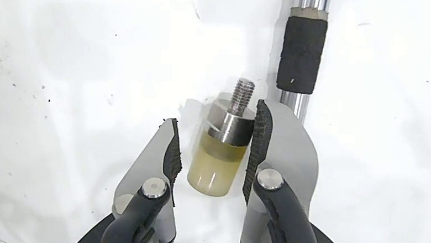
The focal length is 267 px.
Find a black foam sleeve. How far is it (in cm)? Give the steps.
Location: (302, 48)
Endpoints: (294, 92), (308, 18)
Size in the image = sqrt((308 - 294)^2 + (92 - 18)^2) = 75 px
True size ≈ 3.3 cm
Depth = focal length * true size / size in the image = 267 * 3.3 / 75 = 11.7 cm
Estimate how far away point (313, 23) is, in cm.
11.2
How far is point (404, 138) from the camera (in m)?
0.141
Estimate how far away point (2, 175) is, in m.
0.173
